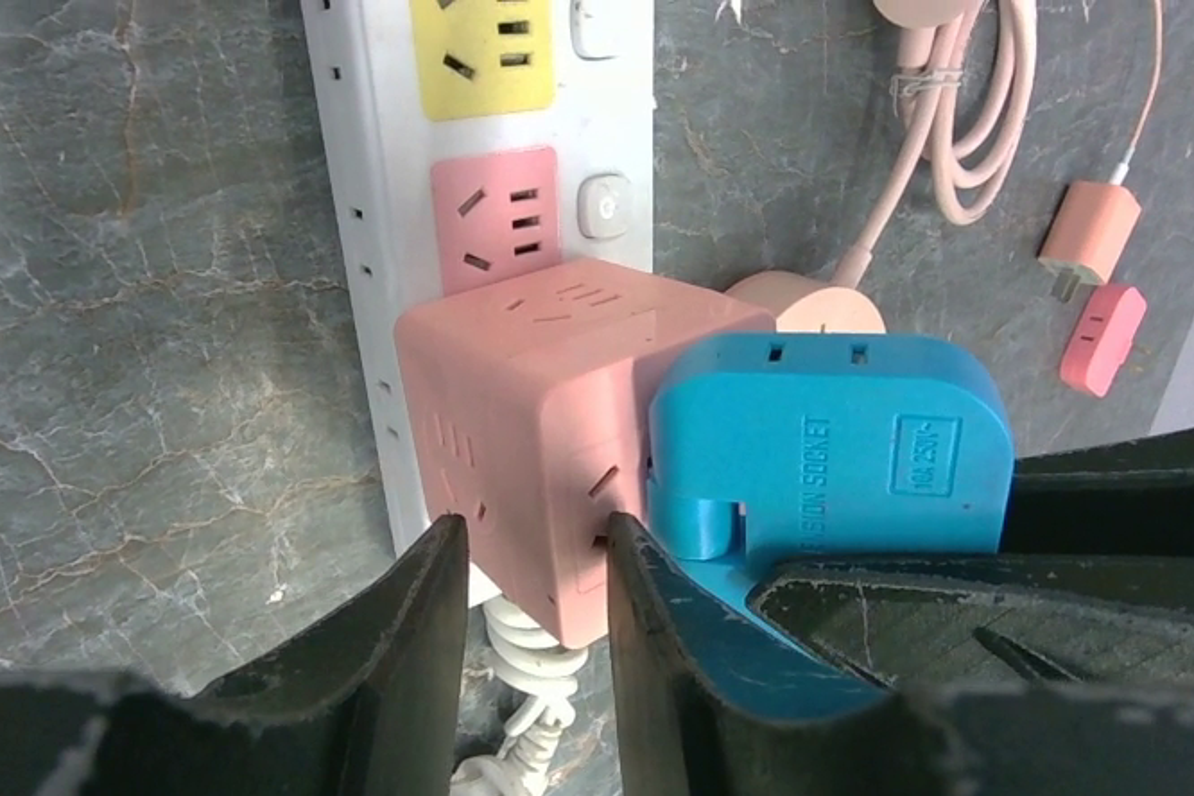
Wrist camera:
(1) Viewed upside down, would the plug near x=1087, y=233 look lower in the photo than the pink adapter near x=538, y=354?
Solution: yes
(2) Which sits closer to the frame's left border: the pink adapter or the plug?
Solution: the pink adapter
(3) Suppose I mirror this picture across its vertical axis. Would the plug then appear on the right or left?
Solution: left
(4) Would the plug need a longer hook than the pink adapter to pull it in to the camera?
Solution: yes
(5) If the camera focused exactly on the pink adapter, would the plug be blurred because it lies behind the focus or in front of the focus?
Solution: behind the focus
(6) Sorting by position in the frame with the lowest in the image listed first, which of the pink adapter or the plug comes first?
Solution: the pink adapter
